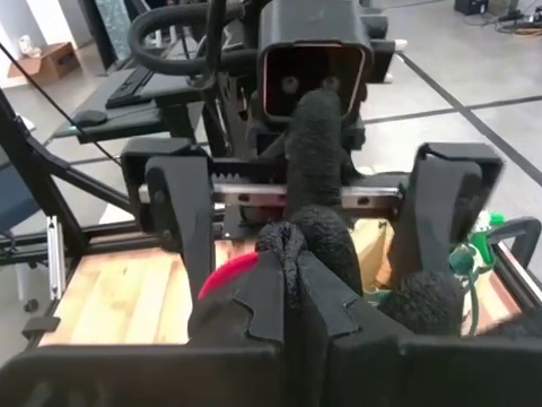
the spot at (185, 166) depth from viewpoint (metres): 0.16
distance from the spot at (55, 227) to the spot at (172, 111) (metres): 0.54
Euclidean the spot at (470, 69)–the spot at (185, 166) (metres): 3.80
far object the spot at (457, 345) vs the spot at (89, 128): spot at (89, 128)
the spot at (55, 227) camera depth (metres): 0.65
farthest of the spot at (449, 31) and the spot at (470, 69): spot at (449, 31)
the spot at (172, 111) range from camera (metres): 1.08
